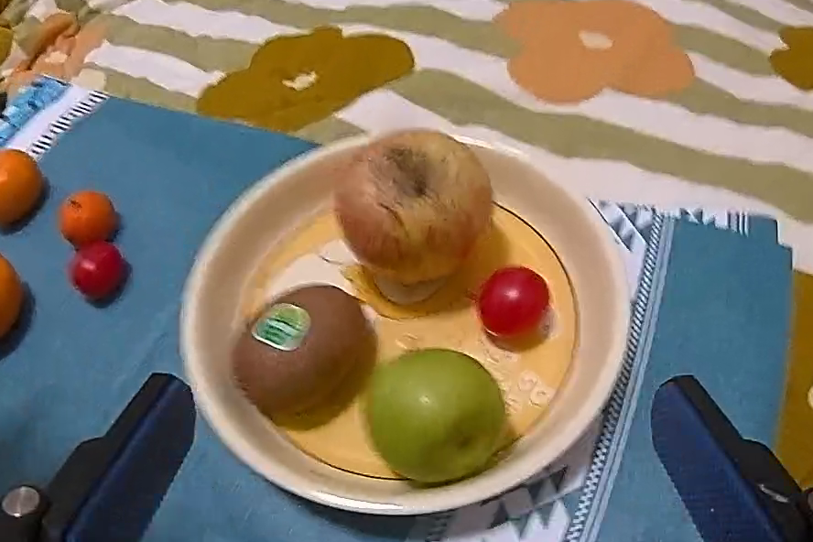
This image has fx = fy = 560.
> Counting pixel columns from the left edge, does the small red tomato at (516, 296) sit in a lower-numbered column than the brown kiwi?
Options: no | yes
no
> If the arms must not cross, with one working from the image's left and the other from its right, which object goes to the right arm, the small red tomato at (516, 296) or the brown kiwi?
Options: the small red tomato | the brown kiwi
the small red tomato
